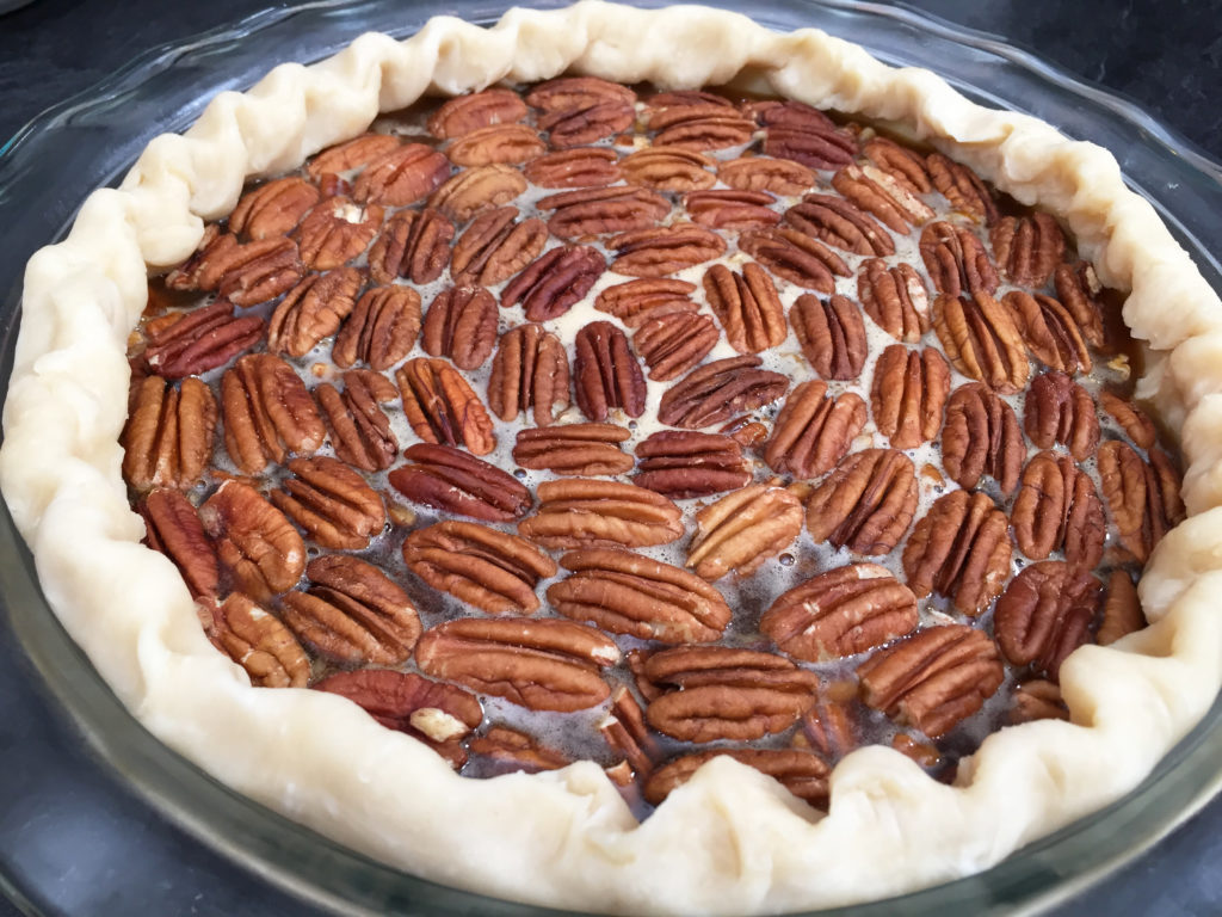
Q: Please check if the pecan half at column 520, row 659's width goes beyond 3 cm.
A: no
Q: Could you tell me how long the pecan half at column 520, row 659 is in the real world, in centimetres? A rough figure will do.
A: roughly 4 cm
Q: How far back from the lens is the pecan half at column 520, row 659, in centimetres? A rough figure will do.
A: roughly 28 cm
